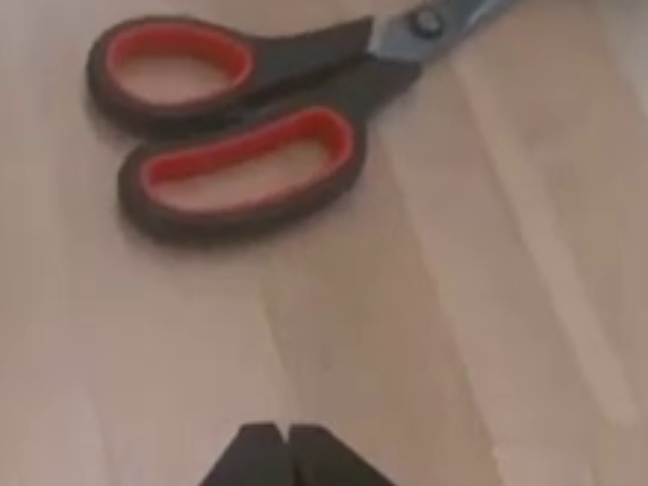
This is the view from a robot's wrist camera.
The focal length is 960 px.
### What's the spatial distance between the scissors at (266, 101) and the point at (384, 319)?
0.071 metres

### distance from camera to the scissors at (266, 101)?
0.274 metres

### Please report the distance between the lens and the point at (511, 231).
0.284 metres

